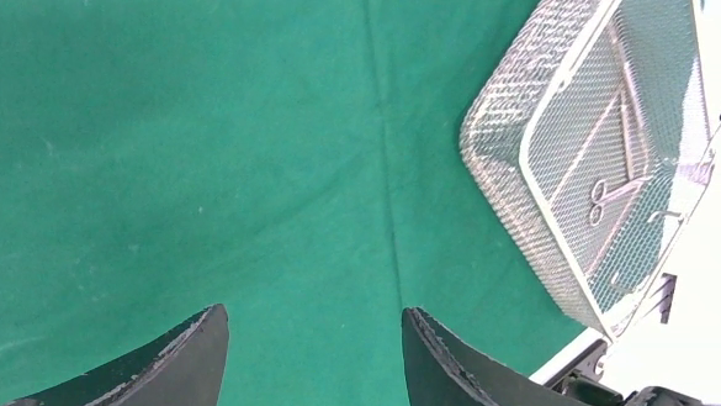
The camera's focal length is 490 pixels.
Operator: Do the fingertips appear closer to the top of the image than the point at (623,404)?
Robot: yes
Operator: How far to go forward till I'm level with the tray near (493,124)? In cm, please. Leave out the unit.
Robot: 21.7
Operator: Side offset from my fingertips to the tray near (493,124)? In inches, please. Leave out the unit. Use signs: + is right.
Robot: +4.6
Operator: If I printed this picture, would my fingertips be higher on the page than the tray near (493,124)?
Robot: no
